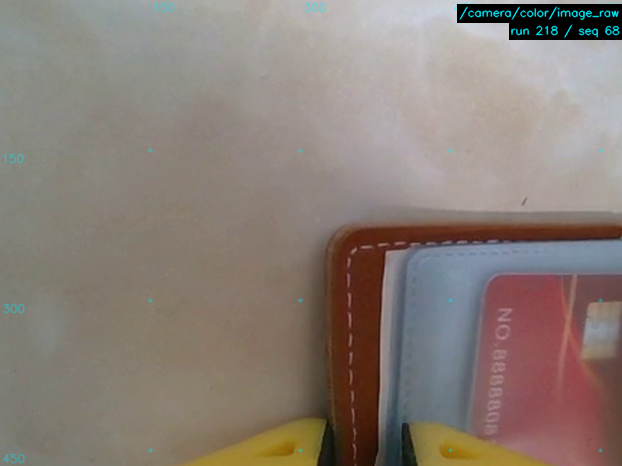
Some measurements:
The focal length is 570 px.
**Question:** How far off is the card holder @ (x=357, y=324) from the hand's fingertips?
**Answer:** Roughly 2.3 centimetres

